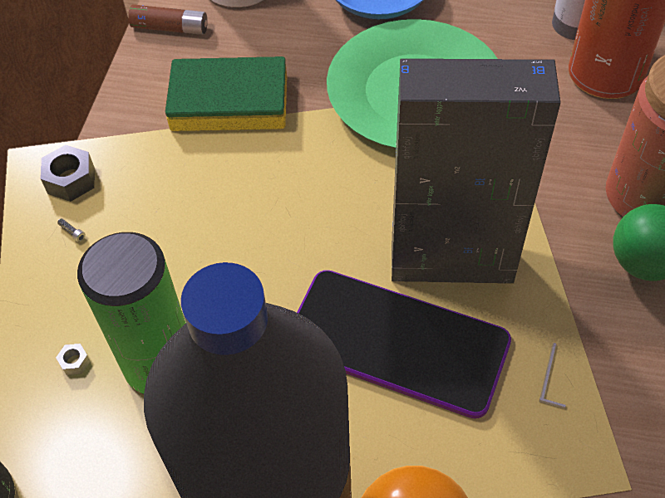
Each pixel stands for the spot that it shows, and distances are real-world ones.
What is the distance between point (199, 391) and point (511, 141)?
287mm

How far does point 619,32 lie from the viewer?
2.392 feet

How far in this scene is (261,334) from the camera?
1.104ft

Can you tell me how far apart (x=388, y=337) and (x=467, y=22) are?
34.6cm

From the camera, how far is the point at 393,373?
0.644 meters

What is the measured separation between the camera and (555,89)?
53.2 cm

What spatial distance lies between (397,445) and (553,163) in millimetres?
280

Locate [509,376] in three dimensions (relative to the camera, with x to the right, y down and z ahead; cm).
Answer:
(12.5, 9.0, 64.9)

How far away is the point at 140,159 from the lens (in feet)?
2.526

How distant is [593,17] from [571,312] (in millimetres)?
243

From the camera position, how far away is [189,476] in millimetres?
373

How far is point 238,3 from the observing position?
86.3 cm

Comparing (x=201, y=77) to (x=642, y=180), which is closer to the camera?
(x=642, y=180)

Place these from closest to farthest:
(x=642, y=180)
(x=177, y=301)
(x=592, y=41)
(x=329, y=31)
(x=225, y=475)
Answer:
(x=225, y=475), (x=177, y=301), (x=642, y=180), (x=592, y=41), (x=329, y=31)

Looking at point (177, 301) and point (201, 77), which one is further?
point (201, 77)

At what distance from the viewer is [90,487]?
612 millimetres

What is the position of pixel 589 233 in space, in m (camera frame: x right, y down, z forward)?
(0.201, -0.012, 0.717)
